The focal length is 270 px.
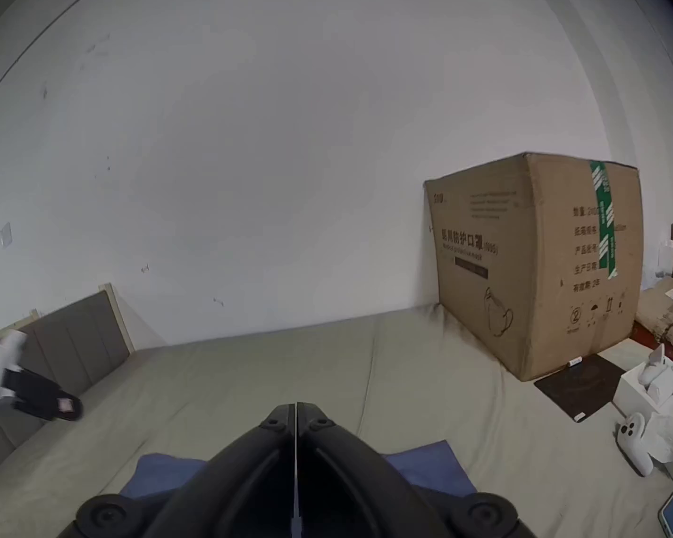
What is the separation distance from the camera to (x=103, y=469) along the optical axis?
1.034 feet

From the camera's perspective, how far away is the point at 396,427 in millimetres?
456

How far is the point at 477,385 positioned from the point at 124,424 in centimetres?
92.3

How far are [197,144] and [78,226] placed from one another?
0.82m

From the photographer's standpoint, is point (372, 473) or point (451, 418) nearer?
point (372, 473)

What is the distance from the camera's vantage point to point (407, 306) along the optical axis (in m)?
1.09

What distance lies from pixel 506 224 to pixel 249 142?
912 mm

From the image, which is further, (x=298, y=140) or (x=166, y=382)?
(x=298, y=140)

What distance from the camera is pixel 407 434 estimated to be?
0.43 metres

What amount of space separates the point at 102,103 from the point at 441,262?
5.874 feet

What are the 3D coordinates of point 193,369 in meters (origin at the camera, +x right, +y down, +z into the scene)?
(-0.498, 0.352, 0.800)

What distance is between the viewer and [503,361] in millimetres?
592

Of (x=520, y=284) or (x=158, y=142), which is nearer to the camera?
(x=520, y=284)

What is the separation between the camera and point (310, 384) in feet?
2.14

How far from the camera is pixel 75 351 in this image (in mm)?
686

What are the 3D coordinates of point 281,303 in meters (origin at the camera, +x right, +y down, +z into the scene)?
(-0.221, 0.139, 1.066)

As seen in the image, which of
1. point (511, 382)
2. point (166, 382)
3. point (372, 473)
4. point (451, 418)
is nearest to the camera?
point (372, 473)

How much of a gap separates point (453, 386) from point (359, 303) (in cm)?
57.6

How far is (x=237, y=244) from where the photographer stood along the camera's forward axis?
1.02 m

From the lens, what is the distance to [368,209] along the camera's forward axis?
3.334 feet

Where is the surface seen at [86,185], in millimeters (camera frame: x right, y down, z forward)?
(-1236, -481, 911)

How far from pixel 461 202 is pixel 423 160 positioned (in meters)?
0.33

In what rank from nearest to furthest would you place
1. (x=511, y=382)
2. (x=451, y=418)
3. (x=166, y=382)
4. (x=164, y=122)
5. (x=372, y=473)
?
(x=372, y=473), (x=451, y=418), (x=511, y=382), (x=166, y=382), (x=164, y=122)
